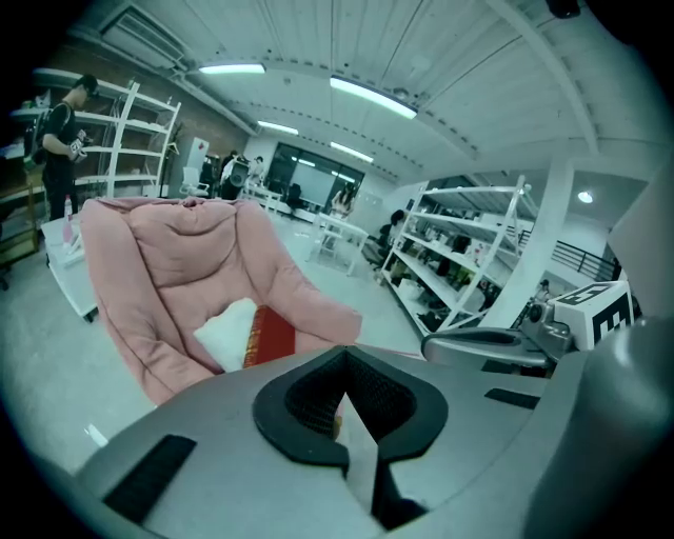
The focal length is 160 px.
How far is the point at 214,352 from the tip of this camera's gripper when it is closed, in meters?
0.422

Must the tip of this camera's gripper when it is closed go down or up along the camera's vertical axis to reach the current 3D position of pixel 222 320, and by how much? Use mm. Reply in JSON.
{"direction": "down", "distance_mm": 98}

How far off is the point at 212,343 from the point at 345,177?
580.9 centimetres

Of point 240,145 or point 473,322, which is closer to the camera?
point 473,322

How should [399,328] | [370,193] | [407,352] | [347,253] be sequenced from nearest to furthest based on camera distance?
[407,352] < [399,328] < [347,253] < [370,193]

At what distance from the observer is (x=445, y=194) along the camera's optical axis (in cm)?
203.0

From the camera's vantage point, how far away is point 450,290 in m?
1.799

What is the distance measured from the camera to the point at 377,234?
18.043ft

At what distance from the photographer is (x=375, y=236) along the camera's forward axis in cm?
550.8

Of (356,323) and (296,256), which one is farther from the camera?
(296,256)

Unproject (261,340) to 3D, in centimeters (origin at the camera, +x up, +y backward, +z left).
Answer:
(-20.2, -39.6, 21.5)

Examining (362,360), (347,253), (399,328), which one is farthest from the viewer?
(347,253)

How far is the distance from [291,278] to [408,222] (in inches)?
109.30

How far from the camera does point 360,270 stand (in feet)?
9.883

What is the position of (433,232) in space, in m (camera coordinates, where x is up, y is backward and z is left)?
(0.718, -2.847, -1.863)

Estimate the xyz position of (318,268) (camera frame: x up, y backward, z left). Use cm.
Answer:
(-1.0, -241.3, 31.3)

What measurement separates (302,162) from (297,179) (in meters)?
0.628

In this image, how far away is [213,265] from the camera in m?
0.432

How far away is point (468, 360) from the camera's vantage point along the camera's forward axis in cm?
9.3

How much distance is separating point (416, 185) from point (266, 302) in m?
6.401

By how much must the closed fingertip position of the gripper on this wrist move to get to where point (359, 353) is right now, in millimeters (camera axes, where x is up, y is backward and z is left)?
(-2, 14, -5)

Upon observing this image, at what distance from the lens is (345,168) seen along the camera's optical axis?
496.9 cm

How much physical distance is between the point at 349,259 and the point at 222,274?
2897mm

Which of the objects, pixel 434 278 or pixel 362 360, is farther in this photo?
pixel 434 278

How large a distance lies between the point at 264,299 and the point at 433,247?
2.016m

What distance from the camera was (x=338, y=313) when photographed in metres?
0.610

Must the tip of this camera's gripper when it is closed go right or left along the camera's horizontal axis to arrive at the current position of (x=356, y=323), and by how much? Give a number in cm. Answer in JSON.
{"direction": "right", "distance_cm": 6.3}
